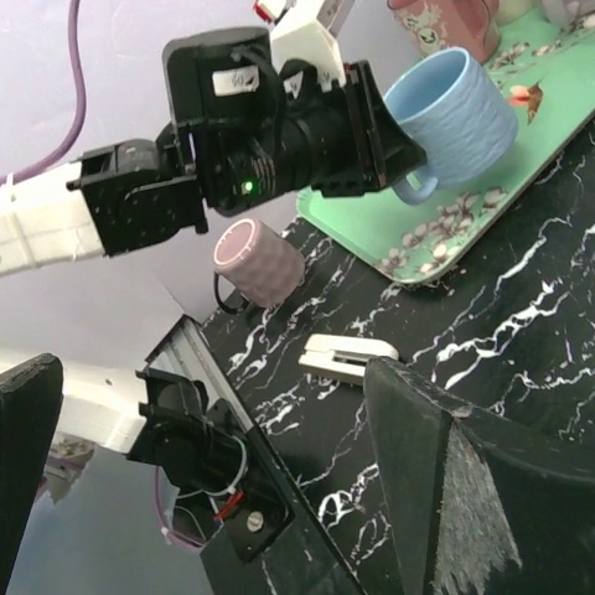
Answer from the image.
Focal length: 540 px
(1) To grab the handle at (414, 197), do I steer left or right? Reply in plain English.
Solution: Relative to my fingers, the handle at (414, 197) is on my right.
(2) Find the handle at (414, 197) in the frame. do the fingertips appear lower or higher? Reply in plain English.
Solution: In the frame, the fingertips appear lower than the handle at (414, 197).
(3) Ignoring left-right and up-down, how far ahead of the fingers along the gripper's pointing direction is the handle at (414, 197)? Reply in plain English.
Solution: Looking down the gripper's axis, the fingertips are behind the handle at (414, 197) by 31.0 centimeters.
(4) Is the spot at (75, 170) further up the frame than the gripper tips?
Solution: Yes.
